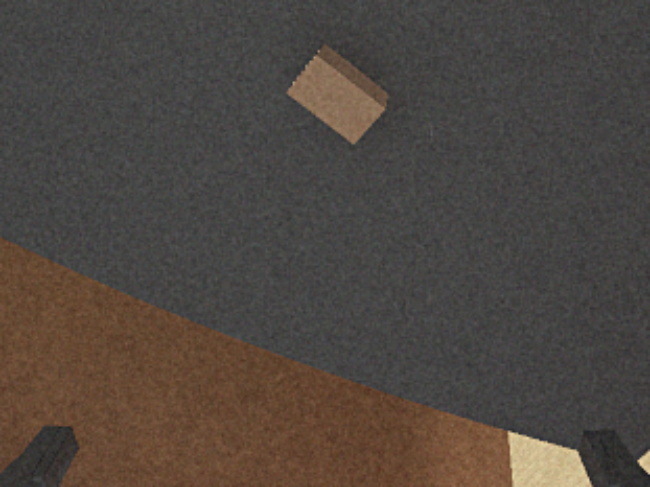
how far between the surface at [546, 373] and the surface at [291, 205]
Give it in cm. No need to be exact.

About 27cm

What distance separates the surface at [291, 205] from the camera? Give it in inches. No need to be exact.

About 17in

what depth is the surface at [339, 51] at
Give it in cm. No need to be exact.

About 37cm

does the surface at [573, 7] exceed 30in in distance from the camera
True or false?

False

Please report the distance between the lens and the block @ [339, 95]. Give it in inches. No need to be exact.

About 14in

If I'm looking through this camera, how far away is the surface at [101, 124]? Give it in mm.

About 427mm

